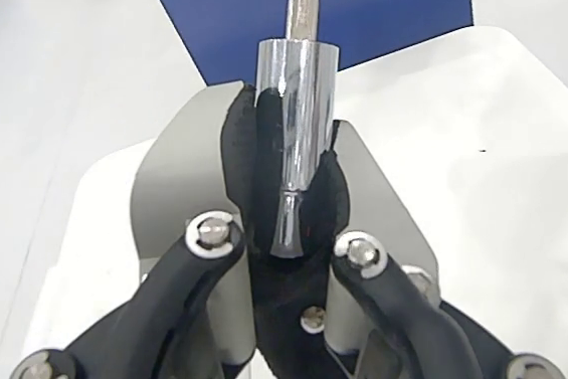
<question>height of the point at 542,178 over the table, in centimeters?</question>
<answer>0.0</answer>
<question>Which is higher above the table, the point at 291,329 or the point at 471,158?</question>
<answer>point at 291,329</answer>
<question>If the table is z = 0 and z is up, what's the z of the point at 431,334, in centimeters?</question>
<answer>29.4</answer>
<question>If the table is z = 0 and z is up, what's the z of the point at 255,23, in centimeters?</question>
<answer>7.7</answer>
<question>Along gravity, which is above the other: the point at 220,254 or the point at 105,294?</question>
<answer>point at 220,254</answer>
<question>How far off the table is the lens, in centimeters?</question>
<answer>37.2</answer>
